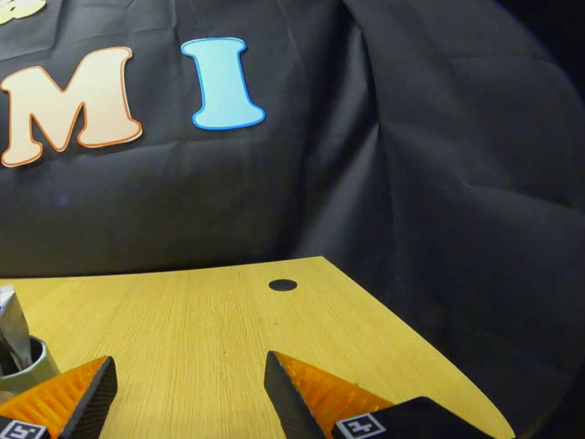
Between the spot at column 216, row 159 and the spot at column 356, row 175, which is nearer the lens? spot at column 216, row 159
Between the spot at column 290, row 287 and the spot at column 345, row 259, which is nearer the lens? spot at column 290, row 287
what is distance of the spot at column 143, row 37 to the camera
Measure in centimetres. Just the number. 54.5
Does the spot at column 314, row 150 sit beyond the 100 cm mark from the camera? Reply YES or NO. NO
